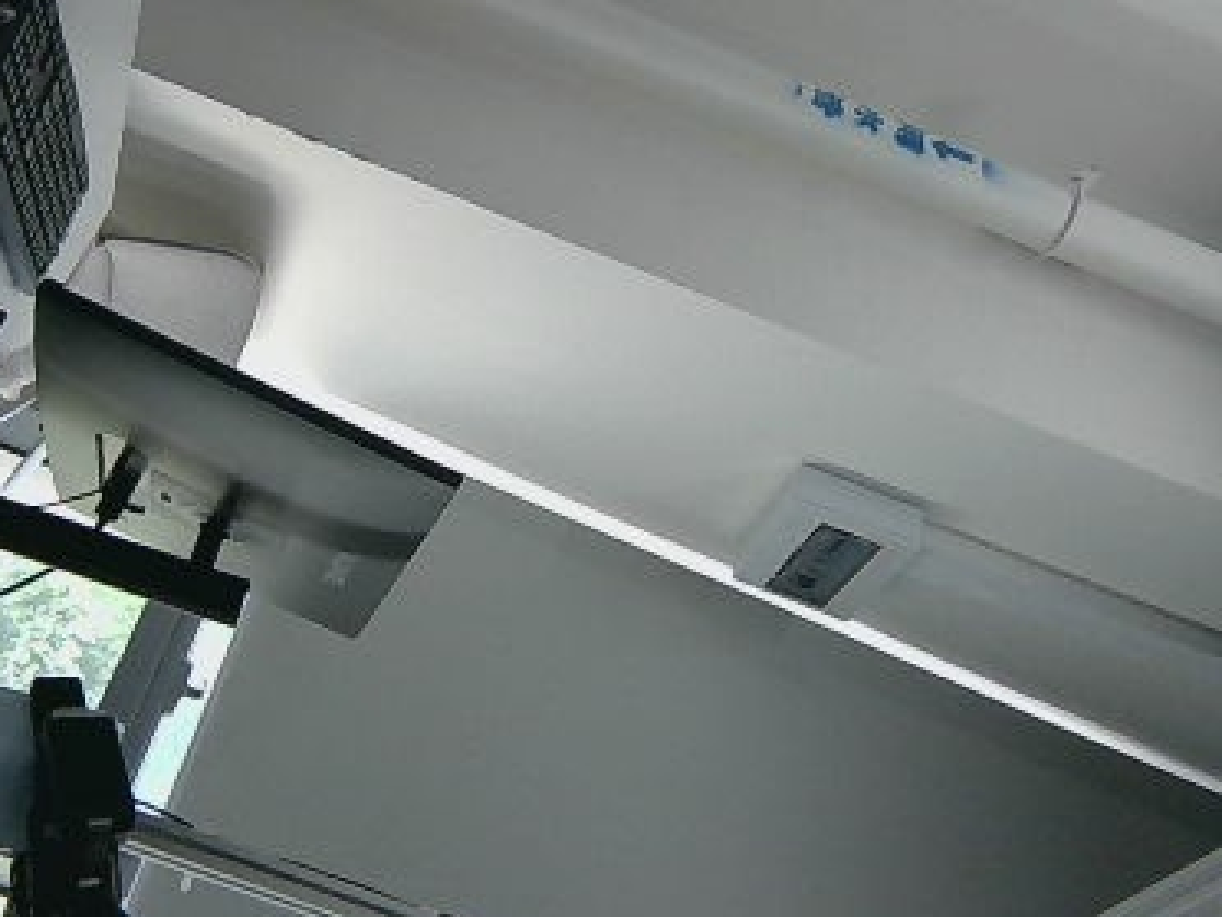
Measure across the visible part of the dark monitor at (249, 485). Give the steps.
Actual size ≈ 31.2 cm
Endpoints: (38, 385), (409, 561)
Size in the image = √((409 − 38)² + (561 − 385)²) = 411 px
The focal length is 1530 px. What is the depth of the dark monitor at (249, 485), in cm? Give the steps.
Distance from the camera = focal length × actual size ÷ size in the image = 1530 × 31.2 ÷ 411 = 116.1 cm
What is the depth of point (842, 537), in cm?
270.3
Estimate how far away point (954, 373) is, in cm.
248.7
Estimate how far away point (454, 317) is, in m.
2.625
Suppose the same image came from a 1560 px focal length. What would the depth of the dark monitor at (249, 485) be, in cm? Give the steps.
Distance from the camera = focal length × actual size ÷ size in the image = 1560 × 31.2 ÷ 411 = 118.4 cm
